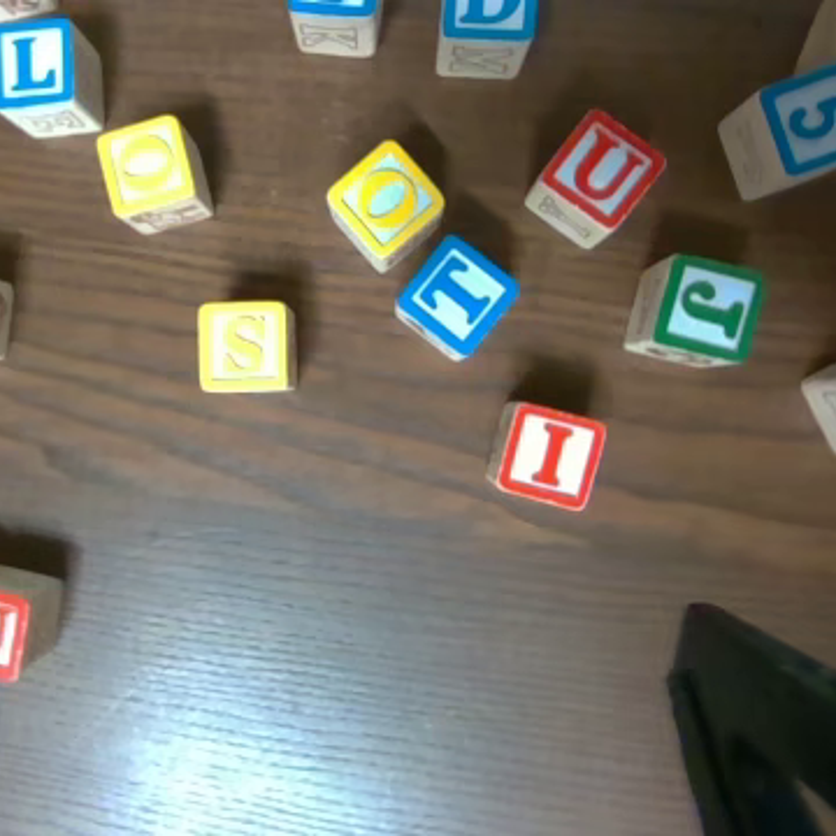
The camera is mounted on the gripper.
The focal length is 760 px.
<question>If the arm reached for the image centre instead of the yellow-topped cube near (x=147, y=152), which way would it need to shift to reach the yellow-topped cube near (x=147, y=152), left or right?
(A) right
(B) left</question>
<answer>B</answer>
<question>If a zoomed-in crop is centered on the yellow-topped cube near (x=147, y=152) and I want it on the block near (x=602, y=173) instead, which way do I slide the crop, right or left?
(A) right
(B) left</question>
<answer>A</answer>
<question>Turning the photo 90 degrees so its left edge becomes the bottom, would the block near (x=602, y=173) be below or above the gripper?
(A) below
(B) above</question>
<answer>B</answer>
